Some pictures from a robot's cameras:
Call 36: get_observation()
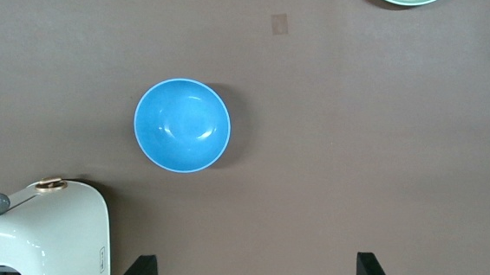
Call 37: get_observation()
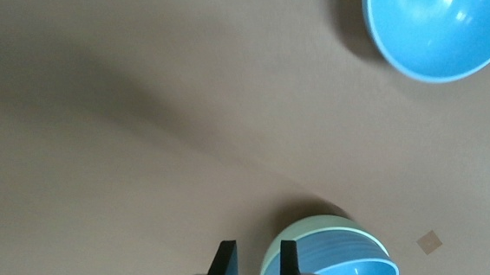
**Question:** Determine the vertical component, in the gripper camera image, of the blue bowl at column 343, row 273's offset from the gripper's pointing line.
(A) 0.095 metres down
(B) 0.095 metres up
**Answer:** A

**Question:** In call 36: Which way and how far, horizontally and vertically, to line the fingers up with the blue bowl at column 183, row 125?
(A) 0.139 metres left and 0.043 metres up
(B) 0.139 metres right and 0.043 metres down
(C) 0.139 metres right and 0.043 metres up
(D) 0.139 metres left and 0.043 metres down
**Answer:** A

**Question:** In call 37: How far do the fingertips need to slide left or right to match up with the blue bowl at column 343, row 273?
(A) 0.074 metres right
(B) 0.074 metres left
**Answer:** A

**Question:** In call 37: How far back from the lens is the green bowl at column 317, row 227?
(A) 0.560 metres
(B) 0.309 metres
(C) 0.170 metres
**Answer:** B

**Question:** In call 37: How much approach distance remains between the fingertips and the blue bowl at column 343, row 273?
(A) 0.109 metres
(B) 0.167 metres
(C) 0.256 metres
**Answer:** B

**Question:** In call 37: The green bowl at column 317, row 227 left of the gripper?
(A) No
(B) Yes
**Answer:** A

